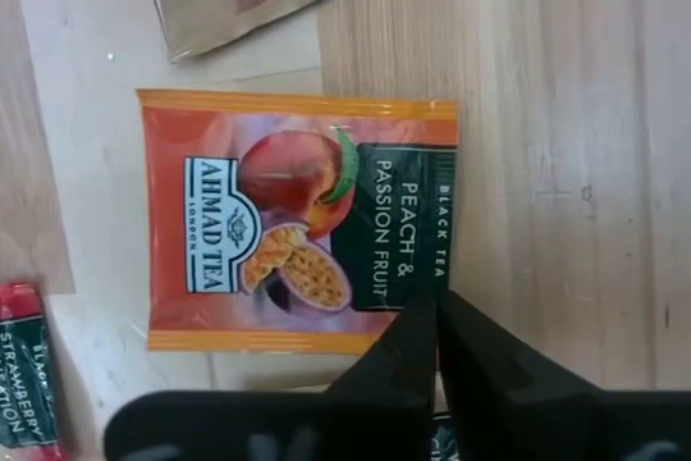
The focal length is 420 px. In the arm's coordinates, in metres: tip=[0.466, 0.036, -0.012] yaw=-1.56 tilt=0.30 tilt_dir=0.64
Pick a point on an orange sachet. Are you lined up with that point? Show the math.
Orange sachet: pixel (298, 219)
Where the gripper would land: (436, 304)
Offset right in the picture ≈ -0.032 m
Offset up in the picture ≈ 0.022 m
Picture right, in the arm's axes = (cos(yaw), sin(yaw)) = (cos(-1.56), sin(-1.56)) = (0.011, -1.000)
Picture up, in the arm's axes = (-sin(yaw), cos(yaw)) = (1.000, 0.011)
Move = offset right * picture right + offset up * picture up = -0.032 * (0.011, -1.000) + 0.022 * (1.000, 0.011) = (0.022, 0.032) m
Target = tip + move = (0.466, 0.036) + (0.022, 0.032) = (0.488, 0.068) m
Length of the move = sqrt(0.022^2 + 0.032^2) = 0.039 m
Lined up (within 0.02 m)? 0.039 >= 0.02, so no
